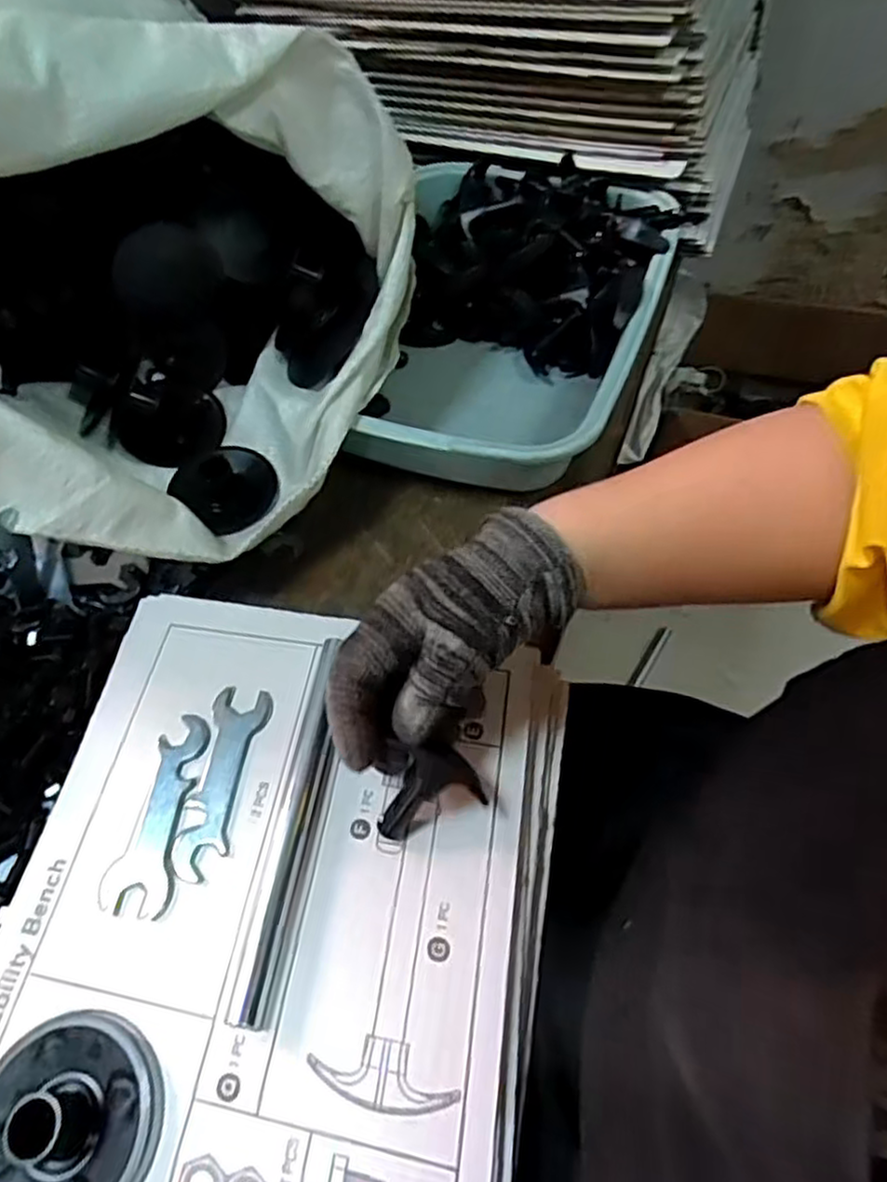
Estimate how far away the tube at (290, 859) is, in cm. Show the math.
Opposite edges: (337, 643), (243, 1027)
True size across the view ≈ 18.8 cm
Size in the image = sqrt((337 - 243)^2 + (1027 - 643)^2) = 395 px
Focal length ≈ 720 px
Distance = focal length * true size / size in the image = 720 * 18.8 / 395 = 34.3 cm
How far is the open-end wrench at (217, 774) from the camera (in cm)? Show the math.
Opposite edges: (235, 690), (182, 880)
True size across the view ≈ 9.8 cm
Size in the image = sqrt((235 - 182)^2 + (880 - 690)^2) = 197 px
Distance = focal length * true size / size in the image = 720 * 9.8 / 197 = 35.8 cm
